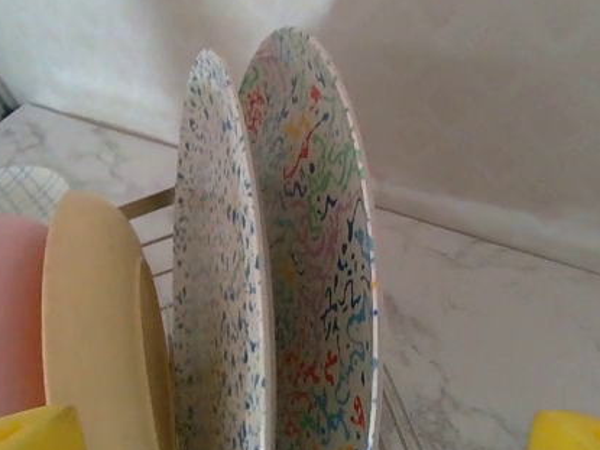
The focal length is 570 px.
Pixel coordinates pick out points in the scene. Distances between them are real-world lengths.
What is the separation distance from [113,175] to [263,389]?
19.77 inches

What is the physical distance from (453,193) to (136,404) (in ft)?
0.92

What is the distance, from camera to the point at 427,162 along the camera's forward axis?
404mm

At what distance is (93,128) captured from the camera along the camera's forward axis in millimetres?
687

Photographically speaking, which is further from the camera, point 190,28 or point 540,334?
point 190,28

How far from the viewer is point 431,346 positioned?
0.38 metres

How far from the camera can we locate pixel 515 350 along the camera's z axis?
0.36m

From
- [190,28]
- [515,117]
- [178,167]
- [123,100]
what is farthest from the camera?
[123,100]

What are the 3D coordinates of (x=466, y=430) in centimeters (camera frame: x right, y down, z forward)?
(9.9, 12.2, 33.8)

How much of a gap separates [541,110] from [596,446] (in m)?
0.28

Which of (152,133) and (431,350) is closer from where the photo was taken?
(431,350)

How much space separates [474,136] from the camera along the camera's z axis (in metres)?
0.36

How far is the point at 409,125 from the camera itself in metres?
0.39

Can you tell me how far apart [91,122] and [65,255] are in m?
0.52

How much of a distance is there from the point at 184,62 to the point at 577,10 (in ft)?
1.06

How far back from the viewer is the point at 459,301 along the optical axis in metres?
0.40

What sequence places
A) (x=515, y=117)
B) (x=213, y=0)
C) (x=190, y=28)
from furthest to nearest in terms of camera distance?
(x=190, y=28)
(x=213, y=0)
(x=515, y=117)

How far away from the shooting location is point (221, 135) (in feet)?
0.82

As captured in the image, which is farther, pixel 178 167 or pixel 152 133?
pixel 152 133

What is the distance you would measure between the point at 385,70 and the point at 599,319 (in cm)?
21.1

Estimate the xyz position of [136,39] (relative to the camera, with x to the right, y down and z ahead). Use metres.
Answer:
(-0.146, -0.166, 0.507)

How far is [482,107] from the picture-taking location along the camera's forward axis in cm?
34.0

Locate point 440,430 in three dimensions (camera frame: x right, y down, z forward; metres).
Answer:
(0.084, 0.123, 0.342)
